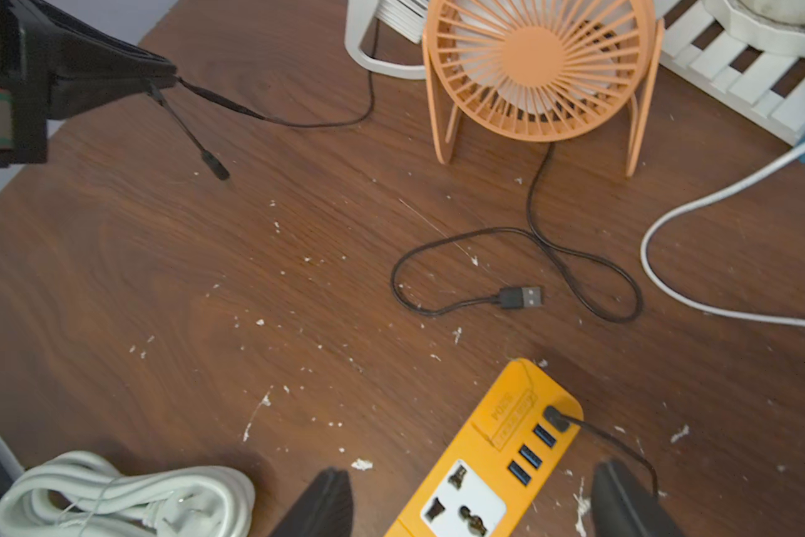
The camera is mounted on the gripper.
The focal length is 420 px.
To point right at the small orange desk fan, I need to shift 2 inches right and 3 inches up.
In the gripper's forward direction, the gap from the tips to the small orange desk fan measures 8 inches.
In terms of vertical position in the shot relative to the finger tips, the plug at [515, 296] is further up.
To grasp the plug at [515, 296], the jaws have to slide right.
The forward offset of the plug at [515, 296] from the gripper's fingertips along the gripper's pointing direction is 7 inches.
